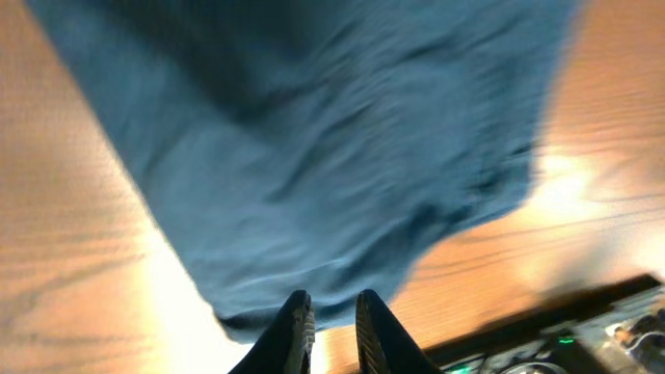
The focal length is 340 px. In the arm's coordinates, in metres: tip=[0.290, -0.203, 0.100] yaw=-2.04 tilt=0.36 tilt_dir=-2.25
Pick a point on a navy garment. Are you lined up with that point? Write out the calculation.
Navy garment: at (319, 123)
Going straight down, the gripper lands at: (263, 152)
Error right in the picture ≈ 0.031 m
Error up in the picture ≈ 0.014 m
Picture right, in the arm's axes = (cos(yaw), sin(yaw)) = (cos(-2.04), sin(-2.04)) = (-0.452, -0.892)
Picture up, in the arm's axes = (-sin(yaw), cos(yaw)) = (0.892, -0.452)
Move = error right × picture right + error up × picture up = 0.031 × (-0.452, -0.892) + 0.014 × (0.892, -0.452) = (-0.002, -0.034) m
Goal = tip + move = (0.290, -0.203) + (-0.002, -0.034) = (0.288, -0.237) m
Length of the move = √((-0.002)² + (-0.034)²) = 0.034 m
Lined up (within 0.02 m)? 0.034 ≥ 0.02, so no
